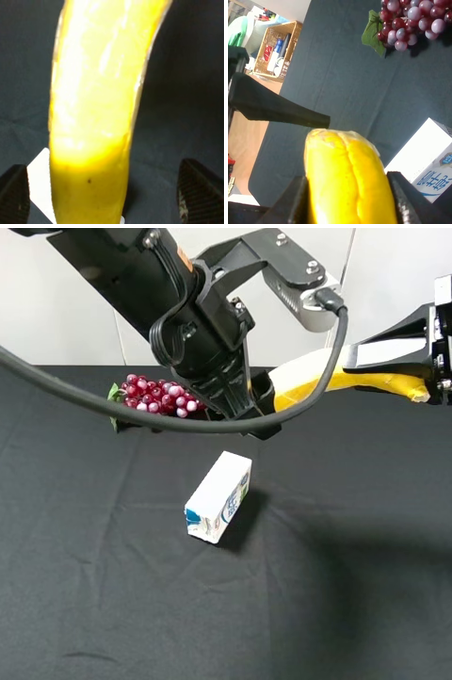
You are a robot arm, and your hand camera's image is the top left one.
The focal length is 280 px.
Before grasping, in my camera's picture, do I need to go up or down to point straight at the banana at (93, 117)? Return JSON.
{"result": "up"}
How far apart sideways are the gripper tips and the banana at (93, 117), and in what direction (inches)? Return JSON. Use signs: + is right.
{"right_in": -0.1}
